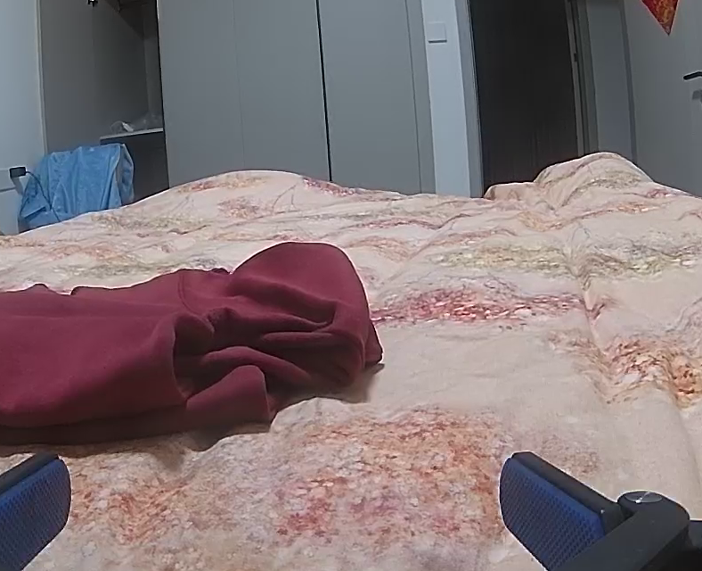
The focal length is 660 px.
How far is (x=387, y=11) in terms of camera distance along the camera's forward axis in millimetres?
2999

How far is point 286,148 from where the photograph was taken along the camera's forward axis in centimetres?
317.0

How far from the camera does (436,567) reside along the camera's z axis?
217 millimetres

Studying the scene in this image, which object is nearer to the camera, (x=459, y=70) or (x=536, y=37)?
(x=459, y=70)

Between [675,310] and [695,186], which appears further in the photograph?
[695,186]

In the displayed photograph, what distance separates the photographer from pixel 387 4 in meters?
2.993

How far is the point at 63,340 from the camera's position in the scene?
1.197 ft

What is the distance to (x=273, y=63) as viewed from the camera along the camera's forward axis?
3.110 meters

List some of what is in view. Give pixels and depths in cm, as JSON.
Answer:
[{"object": "bedspread", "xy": [590, 361], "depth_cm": 38.3}]

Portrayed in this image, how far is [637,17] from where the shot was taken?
106.64 inches

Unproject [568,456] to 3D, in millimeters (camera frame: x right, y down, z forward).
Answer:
(96, 73, 274)

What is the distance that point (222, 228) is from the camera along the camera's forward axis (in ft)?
4.438

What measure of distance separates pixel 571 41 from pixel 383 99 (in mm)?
2065

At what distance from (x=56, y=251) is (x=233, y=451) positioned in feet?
3.040

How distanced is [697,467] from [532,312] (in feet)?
0.822

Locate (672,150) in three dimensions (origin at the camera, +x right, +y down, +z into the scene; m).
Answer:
(1.382, -0.575, 2.582)

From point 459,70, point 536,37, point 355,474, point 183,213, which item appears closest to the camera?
point 355,474

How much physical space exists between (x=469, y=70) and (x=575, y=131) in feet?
5.843
